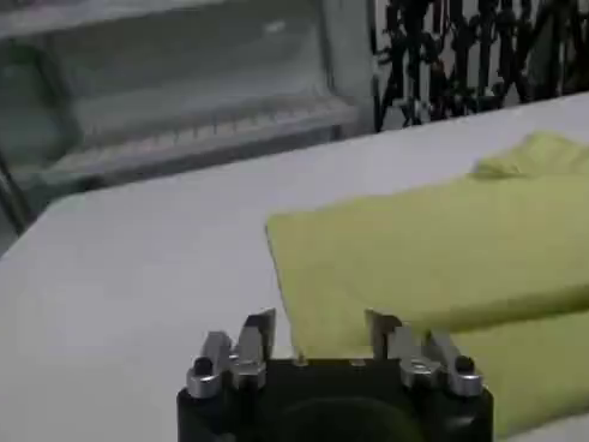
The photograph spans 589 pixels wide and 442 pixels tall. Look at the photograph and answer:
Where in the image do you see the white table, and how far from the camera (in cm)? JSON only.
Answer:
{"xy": [127, 300], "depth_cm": 37.7}

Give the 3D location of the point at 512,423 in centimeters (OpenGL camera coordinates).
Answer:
(11.9, -11.0, -21.2)

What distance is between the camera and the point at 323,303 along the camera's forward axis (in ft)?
1.080

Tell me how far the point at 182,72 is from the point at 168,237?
105.3cm

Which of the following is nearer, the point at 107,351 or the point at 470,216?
the point at 107,351

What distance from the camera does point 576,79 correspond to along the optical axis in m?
1.319

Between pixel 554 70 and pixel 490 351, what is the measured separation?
4.751 feet

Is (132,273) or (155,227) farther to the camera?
(155,227)

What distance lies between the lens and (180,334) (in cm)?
32.4

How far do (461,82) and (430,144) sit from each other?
2.737 feet

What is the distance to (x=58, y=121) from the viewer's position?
1329 mm

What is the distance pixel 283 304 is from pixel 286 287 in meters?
0.023

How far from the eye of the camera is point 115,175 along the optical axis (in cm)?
144.7

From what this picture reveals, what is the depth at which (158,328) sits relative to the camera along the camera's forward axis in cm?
33.4

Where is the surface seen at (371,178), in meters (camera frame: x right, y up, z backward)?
(0.105, 0.058, -0.544)

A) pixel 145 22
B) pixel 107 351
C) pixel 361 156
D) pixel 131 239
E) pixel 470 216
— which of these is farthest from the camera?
pixel 145 22

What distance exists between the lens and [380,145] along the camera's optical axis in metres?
0.651

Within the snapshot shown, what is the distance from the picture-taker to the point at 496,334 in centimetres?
27.4
